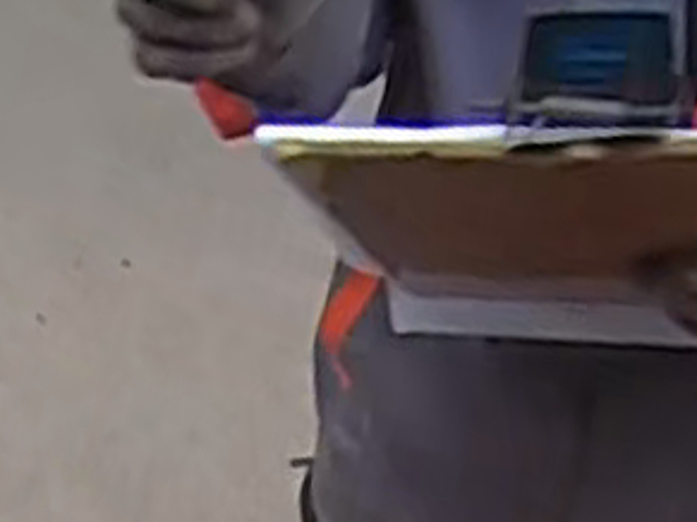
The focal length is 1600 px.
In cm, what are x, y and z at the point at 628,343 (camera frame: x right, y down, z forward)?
(13.1, 3.9, 77.4)

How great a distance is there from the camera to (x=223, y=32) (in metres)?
0.64

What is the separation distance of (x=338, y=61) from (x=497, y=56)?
0.11 metres

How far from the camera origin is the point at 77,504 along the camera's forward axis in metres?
2.07

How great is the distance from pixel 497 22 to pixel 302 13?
0.14m

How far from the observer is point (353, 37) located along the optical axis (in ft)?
2.48

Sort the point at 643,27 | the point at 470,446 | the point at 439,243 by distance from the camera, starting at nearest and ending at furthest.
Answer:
the point at 643,27, the point at 439,243, the point at 470,446

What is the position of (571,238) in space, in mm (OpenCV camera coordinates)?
(86, -9, 636)

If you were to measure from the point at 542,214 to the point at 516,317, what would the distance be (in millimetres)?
179

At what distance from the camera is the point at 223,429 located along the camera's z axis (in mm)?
2143

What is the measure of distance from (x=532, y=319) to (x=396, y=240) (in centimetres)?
13.7

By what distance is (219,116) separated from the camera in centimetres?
78.2

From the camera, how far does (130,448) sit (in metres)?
2.14

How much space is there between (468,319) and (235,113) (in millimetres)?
151

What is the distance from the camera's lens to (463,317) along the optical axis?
2.592 feet

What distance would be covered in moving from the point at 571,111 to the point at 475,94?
387 millimetres

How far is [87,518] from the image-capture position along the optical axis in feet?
6.68

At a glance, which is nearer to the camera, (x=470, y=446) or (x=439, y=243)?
(x=439, y=243)

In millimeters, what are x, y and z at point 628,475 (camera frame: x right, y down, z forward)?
(135, 103, 797)

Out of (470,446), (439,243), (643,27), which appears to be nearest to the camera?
(643,27)

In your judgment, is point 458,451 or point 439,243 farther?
point 458,451

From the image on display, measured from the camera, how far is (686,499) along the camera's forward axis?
0.81 m
